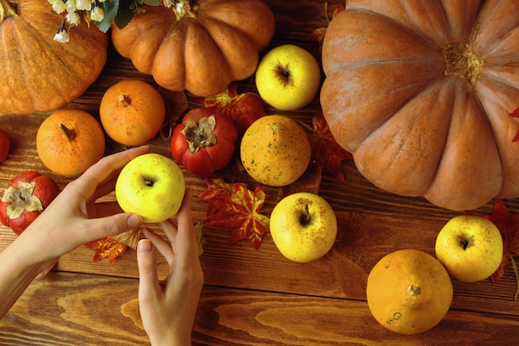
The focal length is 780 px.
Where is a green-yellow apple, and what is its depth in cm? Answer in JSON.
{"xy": [303, 226], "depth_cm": 83.6}
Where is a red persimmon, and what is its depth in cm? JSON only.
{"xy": [204, 141], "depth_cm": 86.4}
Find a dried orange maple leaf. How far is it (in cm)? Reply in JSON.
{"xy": [235, 210], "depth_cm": 88.8}
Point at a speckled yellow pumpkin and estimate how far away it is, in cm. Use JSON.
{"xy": [275, 150], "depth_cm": 83.5}
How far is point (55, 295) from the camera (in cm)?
88.6
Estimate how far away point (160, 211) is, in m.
0.79
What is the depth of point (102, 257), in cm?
88.6
